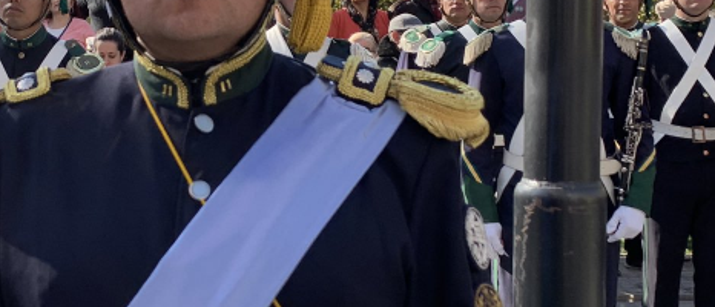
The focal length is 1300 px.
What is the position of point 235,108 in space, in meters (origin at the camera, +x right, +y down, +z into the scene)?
(-0.19, -0.07, 2.07)

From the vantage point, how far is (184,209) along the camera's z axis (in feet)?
6.46

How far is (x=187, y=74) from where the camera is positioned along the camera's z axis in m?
2.07

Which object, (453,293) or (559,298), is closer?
(453,293)

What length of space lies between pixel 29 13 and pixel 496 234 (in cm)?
290

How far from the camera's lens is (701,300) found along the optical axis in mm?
7934

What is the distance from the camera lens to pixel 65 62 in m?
6.71

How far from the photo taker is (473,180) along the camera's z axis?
6.01 m

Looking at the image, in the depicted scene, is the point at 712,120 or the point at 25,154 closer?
the point at 25,154

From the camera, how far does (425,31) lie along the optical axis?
8.33 metres

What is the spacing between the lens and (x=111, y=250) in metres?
1.93

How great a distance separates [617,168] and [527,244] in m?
2.99

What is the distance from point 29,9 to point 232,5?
5.33 m

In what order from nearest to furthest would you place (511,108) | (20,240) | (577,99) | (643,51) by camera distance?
(20,240), (577,99), (511,108), (643,51)

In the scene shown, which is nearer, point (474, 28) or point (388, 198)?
point (388, 198)

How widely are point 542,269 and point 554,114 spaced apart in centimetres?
41

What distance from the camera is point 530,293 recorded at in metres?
3.46

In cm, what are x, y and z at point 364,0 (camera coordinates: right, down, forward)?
(6, -131, 1119)

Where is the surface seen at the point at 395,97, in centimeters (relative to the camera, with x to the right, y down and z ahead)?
(6, -9, 208)

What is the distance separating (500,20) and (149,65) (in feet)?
17.0

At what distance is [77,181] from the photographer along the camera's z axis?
6.51 feet

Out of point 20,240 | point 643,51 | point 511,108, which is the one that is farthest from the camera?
point 643,51

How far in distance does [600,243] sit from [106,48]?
545cm
